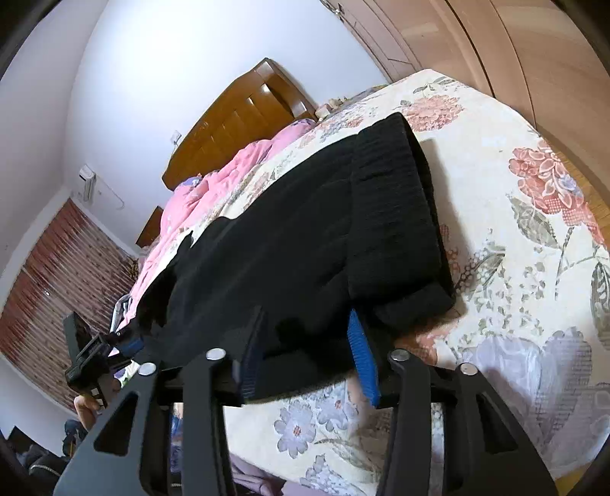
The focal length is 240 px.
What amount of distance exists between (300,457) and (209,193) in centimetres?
153.3

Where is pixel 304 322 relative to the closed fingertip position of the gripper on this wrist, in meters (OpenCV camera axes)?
(-0.002, 0.006, 0.012)

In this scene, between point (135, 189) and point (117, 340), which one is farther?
point (135, 189)

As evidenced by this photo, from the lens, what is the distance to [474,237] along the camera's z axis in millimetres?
121

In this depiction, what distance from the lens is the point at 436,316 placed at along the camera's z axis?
11.3cm

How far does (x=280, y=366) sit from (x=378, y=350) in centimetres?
8.8

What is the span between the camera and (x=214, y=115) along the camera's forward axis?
1660mm

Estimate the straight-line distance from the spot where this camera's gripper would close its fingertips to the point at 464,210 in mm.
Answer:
128

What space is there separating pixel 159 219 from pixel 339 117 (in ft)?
10.900

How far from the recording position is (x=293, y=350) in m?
0.144

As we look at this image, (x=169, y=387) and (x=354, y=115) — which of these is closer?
(x=169, y=387)

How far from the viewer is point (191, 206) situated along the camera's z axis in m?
1.526

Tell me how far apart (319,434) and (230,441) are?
0.298 feet

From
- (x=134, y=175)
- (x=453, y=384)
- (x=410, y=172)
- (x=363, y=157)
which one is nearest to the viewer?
(x=453, y=384)

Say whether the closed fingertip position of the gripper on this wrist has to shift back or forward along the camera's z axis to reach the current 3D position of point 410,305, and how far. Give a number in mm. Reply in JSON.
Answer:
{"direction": "back", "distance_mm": 20}

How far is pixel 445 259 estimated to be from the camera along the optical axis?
0.393 ft

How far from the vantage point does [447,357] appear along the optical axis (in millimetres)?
96

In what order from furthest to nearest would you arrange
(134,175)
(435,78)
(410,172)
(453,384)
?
(134,175) > (435,78) > (410,172) > (453,384)

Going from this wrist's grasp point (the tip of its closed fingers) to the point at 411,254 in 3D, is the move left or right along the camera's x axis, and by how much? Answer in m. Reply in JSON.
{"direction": "right", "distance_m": 0.051}

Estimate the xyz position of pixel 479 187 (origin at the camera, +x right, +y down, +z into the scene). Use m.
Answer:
(0.128, -0.049, 0.134)

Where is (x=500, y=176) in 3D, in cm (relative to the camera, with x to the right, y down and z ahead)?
(14.5, -5.7, 12.4)

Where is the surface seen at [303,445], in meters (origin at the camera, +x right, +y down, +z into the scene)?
(-0.002, 0.121, 0.113)

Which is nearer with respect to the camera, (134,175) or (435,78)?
(435,78)

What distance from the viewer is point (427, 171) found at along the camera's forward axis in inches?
6.56

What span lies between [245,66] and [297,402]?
2.068 m

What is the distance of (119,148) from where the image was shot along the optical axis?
2054mm

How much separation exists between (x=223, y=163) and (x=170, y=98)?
0.923 meters
